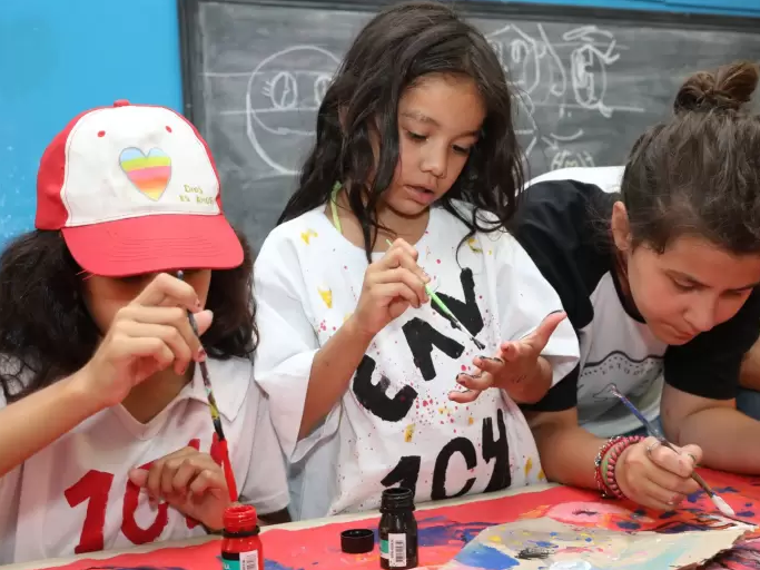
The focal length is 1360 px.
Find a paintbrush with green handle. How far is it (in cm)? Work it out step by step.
Location: (425, 287)
Edge pixels: (329, 198), (485, 347)
Size in pixels = sqrt((485 - 329)^2 + (347 - 198)^2) = 216 px
Actual size: about 20.2 cm
Depth = focal length * actual size / size in pixels = 1360 * 20.2 / 216 = 127.2 cm
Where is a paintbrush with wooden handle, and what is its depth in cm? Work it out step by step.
Location: (670, 445)
Edge pixels: (608, 384), (733, 516)
Size in pixels = sqrt((733 - 608)^2 + (516 - 384)^2) = 182 px
Actual size: about 15.8 cm
Depth = focal length * actual size / size in pixels = 1360 * 15.8 / 182 = 118.1 cm
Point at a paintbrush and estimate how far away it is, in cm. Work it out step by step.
Location: (213, 410)
Edge pixels: (179, 269), (235, 499)
Size in pixels = sqrt((235 - 179)^2 + (499 - 269)^2) = 237 px
Actual size: about 18.4 cm
Depth = focal length * actual size / size in pixels = 1360 * 18.4 / 237 = 105.6 cm
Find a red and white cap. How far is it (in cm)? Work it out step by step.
Location: (136, 194)
Edge pixels: (47, 147), (243, 252)
Size in pixels = sqrt((243 - 47)^2 + (252 - 147)^2) = 222 px
Actual size: about 18.1 cm
Depth = focal length * actual size / size in pixels = 1360 * 18.1 / 222 = 110.9 cm
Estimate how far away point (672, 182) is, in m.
1.236
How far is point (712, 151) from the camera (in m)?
1.222
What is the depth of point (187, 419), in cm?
120.0
